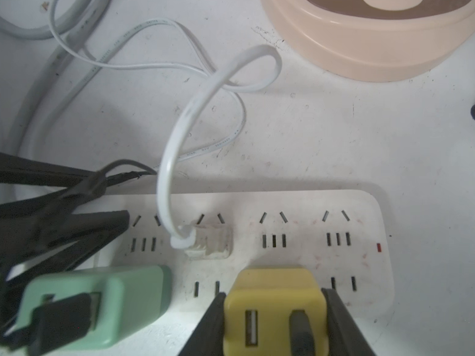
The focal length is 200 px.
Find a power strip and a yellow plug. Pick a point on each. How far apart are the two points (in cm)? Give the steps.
Power strip: pixel (320, 231), depth: about 13.7 cm
Yellow plug: pixel (267, 293), depth: about 8.2 cm
Gap across the image: about 4.1 cm
Depth gap = 13.7 - 8.2 = 5.5 cm
Total distance = sqrt(gap across the image^2 + depth gap^2) = sqrt(4.1^2 + 5.5^2) = 6.9 cm
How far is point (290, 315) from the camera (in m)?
0.079
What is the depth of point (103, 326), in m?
0.090
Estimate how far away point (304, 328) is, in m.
0.071
